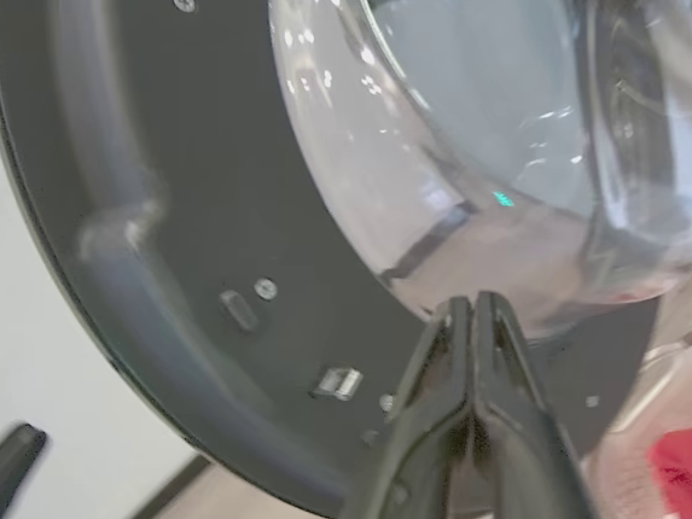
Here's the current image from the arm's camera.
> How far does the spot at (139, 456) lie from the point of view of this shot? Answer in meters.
Approx. 1.068 meters
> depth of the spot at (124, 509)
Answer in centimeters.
Approx. 107.9 centimeters
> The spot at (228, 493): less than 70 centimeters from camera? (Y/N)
N
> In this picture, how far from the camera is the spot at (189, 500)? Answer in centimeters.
Approx. 108.5 centimeters
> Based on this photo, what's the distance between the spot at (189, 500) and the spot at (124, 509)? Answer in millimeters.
Approx. 98 millimeters
